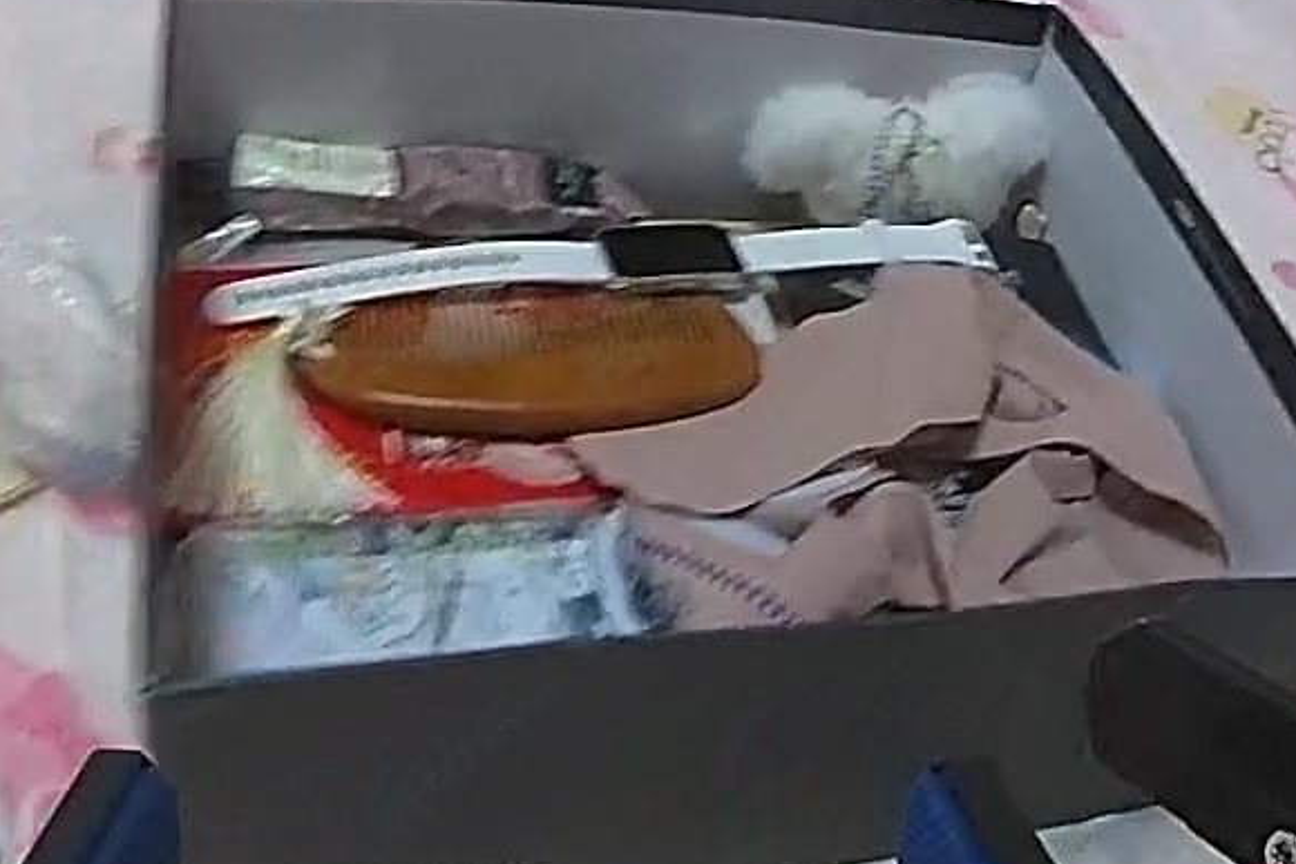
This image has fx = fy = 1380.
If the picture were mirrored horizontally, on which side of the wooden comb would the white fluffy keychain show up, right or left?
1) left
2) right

1

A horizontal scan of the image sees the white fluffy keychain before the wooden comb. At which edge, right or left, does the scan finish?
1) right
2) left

2

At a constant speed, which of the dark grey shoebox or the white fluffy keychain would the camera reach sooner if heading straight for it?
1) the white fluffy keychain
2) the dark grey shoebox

2

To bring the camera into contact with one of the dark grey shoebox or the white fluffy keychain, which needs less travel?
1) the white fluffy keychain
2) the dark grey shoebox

2

